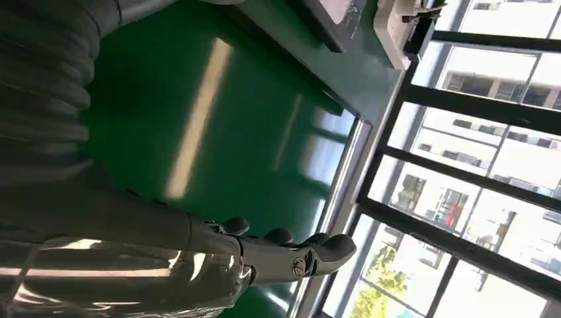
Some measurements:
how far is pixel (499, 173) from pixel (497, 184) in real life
Roughly 0.09 meters.

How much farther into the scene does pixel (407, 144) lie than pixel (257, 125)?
Roughly 2.09 meters.

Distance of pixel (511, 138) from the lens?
Roughly 2.23 meters.

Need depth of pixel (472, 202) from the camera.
Roughly 2.30 meters.

